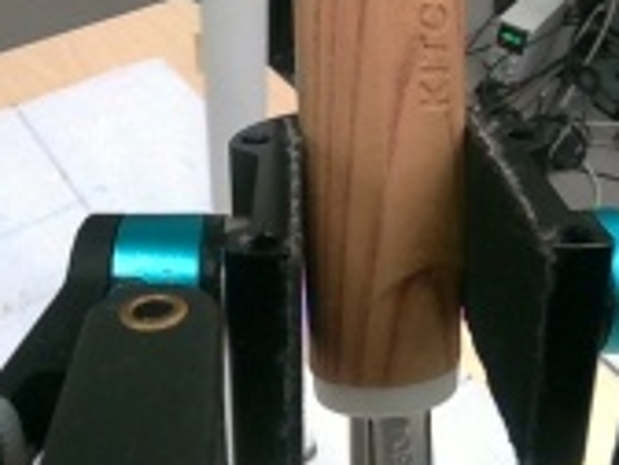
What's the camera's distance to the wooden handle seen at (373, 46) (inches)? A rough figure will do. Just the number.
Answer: 4
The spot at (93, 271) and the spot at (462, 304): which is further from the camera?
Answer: spot at (462, 304)
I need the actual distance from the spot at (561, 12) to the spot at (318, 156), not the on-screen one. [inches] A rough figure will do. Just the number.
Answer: 70
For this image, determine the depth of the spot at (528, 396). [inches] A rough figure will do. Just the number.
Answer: 3
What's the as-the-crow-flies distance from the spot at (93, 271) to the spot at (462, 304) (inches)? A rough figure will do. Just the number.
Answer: 2
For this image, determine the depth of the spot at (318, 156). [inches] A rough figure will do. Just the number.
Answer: 4
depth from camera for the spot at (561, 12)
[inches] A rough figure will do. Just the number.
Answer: 68
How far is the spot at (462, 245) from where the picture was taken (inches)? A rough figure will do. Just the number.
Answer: 4
